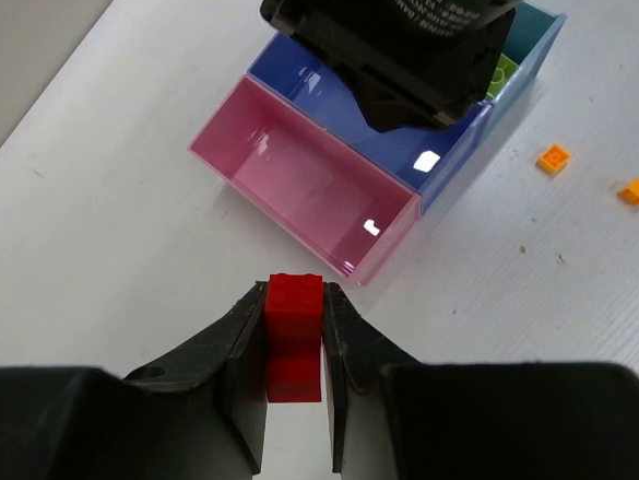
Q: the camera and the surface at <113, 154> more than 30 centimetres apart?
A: yes
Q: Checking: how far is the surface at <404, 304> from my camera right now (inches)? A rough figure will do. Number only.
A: 13
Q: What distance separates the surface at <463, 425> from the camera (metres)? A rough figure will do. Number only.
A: 0.03
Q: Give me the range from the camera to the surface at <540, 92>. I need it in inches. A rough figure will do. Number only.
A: 14
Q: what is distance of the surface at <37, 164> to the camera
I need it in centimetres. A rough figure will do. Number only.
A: 46
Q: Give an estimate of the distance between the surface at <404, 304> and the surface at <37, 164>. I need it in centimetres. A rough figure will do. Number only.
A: 41
